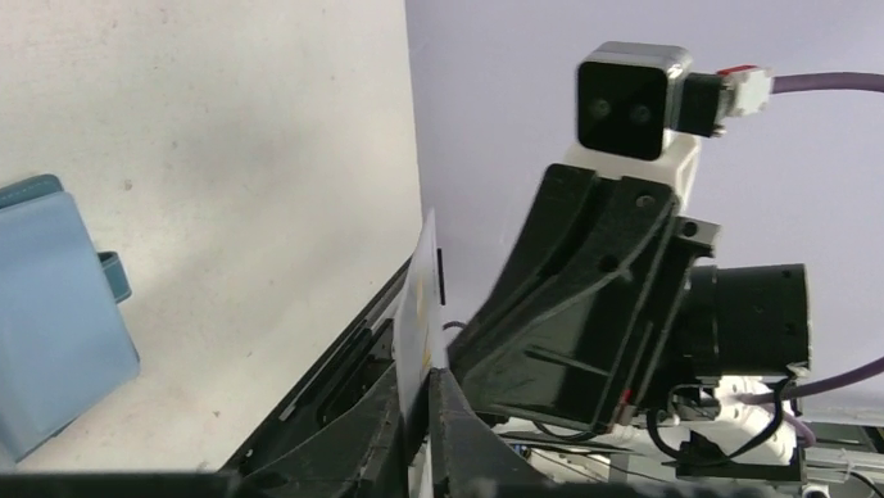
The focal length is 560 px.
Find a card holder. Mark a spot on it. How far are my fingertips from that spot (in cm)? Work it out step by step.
Where the fingertips would meet: pixel (420, 378), depth ≈ 14.9 cm
Card holder: pixel (13, 291), depth ≈ 21.7 cm
Ahead = object depth - fingertip depth = 21.7 - 14.9 = 6.8 cm
Right of the fingertips ≈ -16.4 cm
Down from the fingertips ≈ -2.6 cm
Distance = √(ahead² + right² + down²) = √(6.8² + (-16.4)² + (-2.6)²) = 17.9 cm
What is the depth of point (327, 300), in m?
0.512
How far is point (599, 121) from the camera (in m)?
0.239
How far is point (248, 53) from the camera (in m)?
0.377
